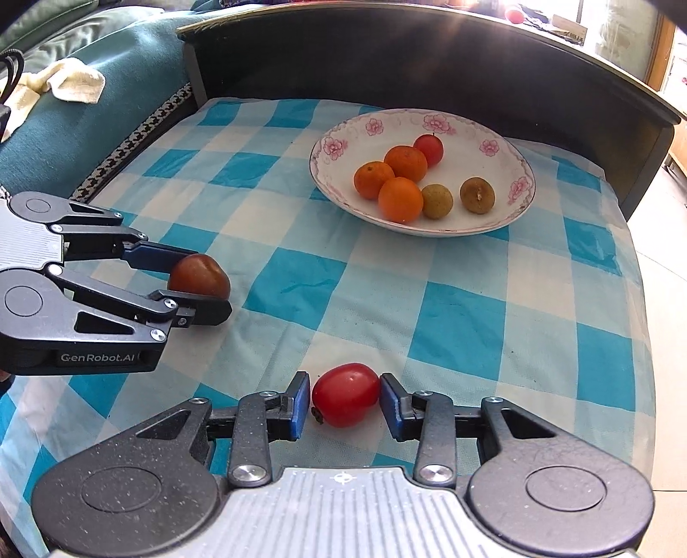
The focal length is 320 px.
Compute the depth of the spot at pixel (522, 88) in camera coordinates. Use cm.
Approx. 23.4 cm.
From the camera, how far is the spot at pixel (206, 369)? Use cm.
Approx. 18.0 cm.
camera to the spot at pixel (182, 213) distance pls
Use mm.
Approx. 260 mm.
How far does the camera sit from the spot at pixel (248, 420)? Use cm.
Approx. 7.9 cm.
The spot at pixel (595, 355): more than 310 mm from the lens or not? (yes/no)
No.
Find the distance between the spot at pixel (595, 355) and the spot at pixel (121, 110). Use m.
Approx. 0.542 m.
